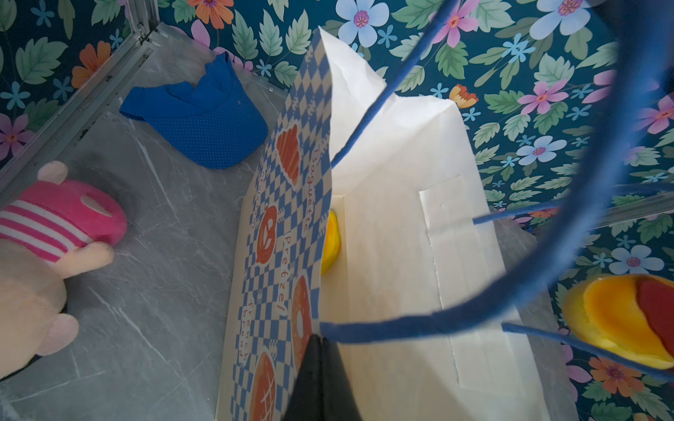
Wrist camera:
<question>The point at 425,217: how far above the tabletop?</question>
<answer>about 23 cm</answer>
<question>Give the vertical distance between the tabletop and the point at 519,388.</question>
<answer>about 26 cm</answer>
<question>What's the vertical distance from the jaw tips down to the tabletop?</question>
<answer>about 27 cm</answer>
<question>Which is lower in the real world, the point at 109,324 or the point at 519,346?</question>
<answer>the point at 109,324</answer>
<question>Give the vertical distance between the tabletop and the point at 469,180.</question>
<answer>about 27 cm</answer>
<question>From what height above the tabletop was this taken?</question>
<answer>about 37 cm</answer>
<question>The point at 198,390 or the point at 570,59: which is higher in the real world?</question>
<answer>the point at 570,59</answer>
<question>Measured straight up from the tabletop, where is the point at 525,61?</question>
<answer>about 26 cm</answer>
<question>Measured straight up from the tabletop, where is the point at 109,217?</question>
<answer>about 6 cm</answer>
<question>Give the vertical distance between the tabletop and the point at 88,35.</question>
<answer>about 2 cm</answer>
